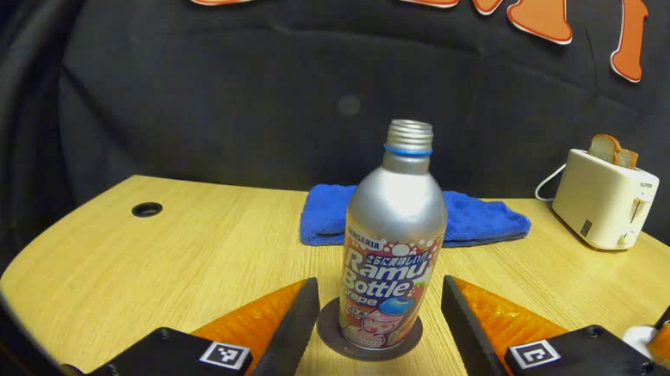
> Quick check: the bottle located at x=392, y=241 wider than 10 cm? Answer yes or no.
no
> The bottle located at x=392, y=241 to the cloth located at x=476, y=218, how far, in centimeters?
That's roughly 29.5 cm.
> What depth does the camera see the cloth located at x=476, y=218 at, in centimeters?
Depth: 39.7 cm.
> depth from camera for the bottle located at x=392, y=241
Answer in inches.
5.8 in.
